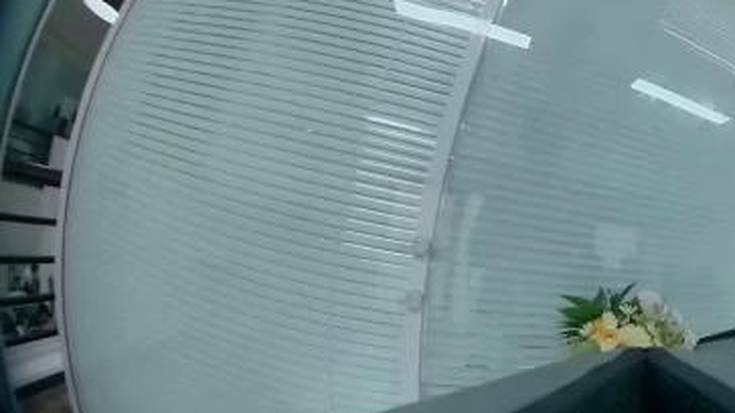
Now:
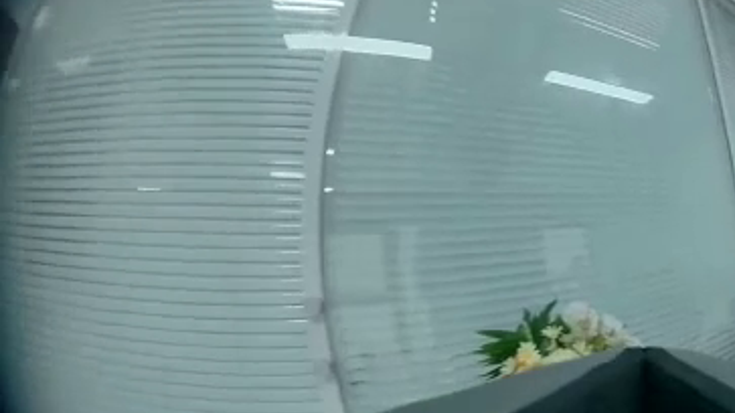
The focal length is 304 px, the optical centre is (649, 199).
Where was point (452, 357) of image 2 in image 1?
[534, 319]
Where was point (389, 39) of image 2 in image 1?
[526, 33]
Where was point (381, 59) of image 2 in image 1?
[518, 49]
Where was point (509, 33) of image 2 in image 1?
[627, 46]
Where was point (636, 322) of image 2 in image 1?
[696, 318]
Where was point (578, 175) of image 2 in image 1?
[666, 181]
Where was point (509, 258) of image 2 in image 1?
[596, 240]
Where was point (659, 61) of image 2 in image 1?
out of view
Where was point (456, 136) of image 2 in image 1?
[572, 128]
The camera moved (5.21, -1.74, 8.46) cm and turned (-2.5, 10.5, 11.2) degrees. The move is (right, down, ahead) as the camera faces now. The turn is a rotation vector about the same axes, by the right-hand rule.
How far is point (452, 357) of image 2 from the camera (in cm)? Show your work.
Same point in image 1: (534, 319)
Lens distortion: too large to triangulate
Depth ≈ 44.4 cm
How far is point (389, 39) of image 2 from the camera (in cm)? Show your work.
Same point in image 1: (526, 33)
Lens distortion: too large to triangulate
Depth ≈ 44.5 cm
